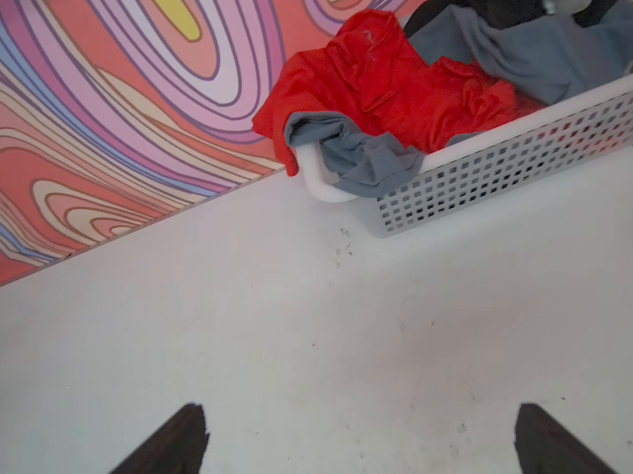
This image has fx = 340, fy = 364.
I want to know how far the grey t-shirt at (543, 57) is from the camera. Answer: About 258 millimeters.
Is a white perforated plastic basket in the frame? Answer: Yes
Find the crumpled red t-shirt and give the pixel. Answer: (393, 88)
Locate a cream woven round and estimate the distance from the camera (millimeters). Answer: No cream woven round in view, so I can't say.
